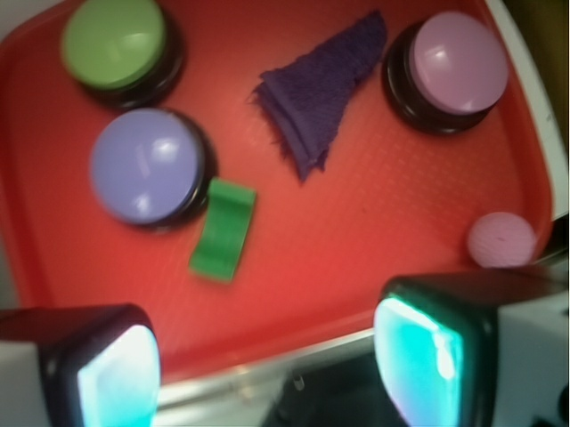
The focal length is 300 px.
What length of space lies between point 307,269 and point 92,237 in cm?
16.3

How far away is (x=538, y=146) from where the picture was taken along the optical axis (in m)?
0.203

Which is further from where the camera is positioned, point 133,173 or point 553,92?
point 553,92

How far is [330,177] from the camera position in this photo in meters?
0.215

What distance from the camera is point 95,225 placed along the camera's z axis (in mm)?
216

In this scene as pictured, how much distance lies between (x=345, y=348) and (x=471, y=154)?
173 millimetres

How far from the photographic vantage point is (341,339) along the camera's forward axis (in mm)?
207

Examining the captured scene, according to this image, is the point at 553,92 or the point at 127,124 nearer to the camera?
the point at 127,124

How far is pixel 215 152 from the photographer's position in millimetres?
212

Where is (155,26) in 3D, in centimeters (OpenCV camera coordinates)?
(-7.6, -12.6, 18.4)

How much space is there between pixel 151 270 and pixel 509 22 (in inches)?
14.22

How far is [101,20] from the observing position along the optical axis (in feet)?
0.600

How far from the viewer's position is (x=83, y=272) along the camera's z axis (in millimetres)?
216

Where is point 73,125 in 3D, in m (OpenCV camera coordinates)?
(-0.151, -0.070, 0.215)

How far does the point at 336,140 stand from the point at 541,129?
0.590 ft

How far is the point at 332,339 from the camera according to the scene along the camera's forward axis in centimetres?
20.7

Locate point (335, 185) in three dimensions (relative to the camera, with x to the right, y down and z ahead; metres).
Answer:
(0.047, -0.024, 0.215)

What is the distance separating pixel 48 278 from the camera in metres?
0.216

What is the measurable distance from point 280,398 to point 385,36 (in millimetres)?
270

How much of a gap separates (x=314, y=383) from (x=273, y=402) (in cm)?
3.5
